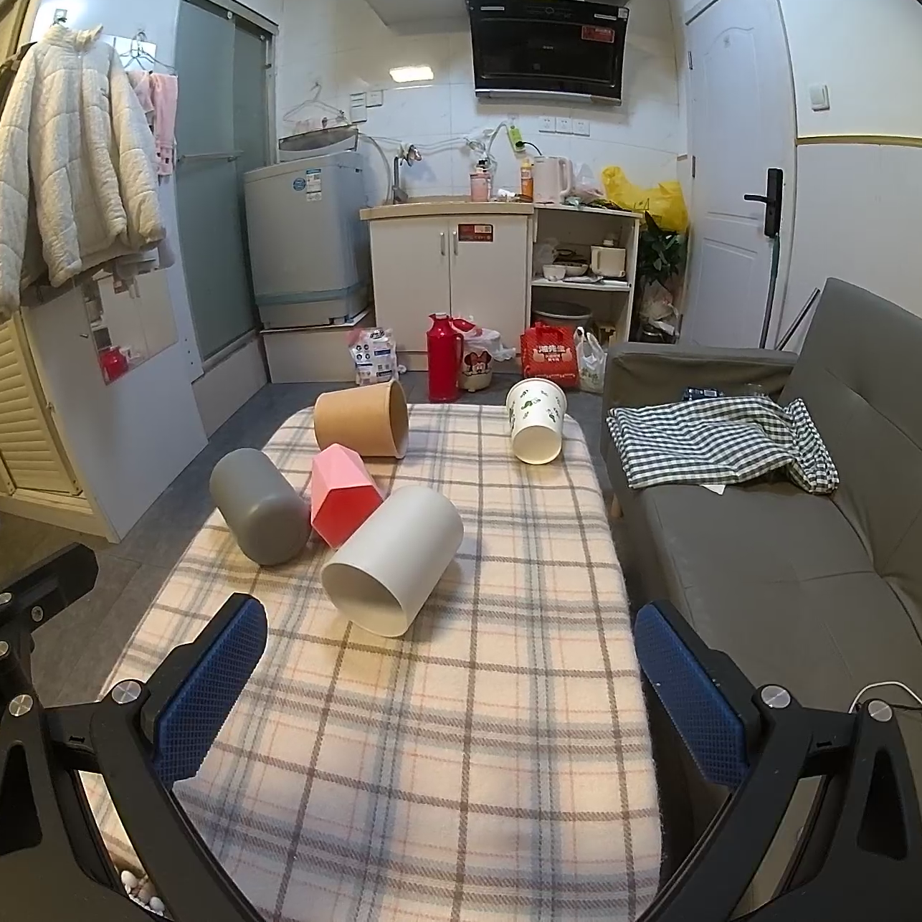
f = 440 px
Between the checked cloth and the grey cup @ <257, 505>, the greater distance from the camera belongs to the checked cloth.
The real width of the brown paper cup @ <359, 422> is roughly 10.9 cm.
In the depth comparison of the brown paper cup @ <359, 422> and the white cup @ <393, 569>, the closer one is the white cup.
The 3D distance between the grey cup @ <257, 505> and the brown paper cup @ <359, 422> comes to 15.6 cm.
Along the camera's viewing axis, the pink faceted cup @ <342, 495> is 35.0 cm out.
